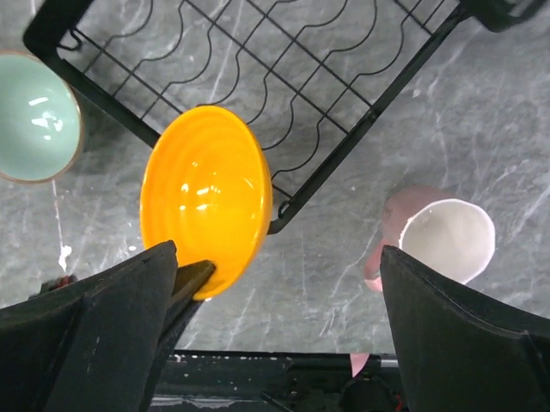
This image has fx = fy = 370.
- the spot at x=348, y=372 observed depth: 46.4cm
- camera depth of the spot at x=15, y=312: 7.9cm
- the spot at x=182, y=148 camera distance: 27.0cm
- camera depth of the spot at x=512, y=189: 41.3cm
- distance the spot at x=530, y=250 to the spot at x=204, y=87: 42.1cm
